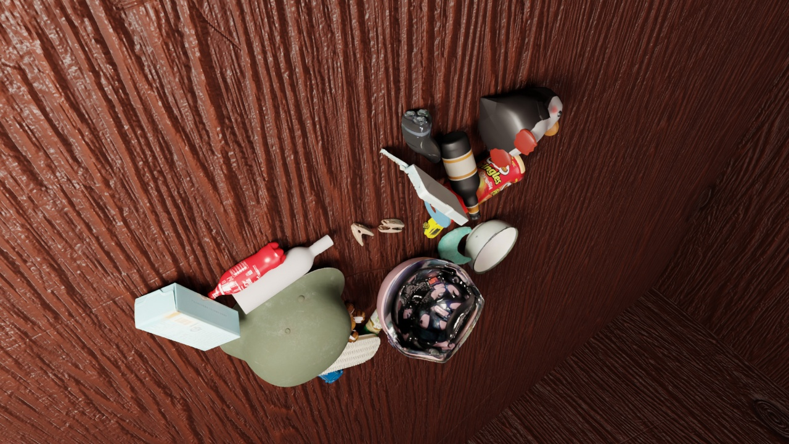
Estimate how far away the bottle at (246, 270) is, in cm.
95.3
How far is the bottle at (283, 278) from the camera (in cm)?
100.5
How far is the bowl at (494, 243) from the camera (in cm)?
144.7
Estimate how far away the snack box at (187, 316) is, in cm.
91.3
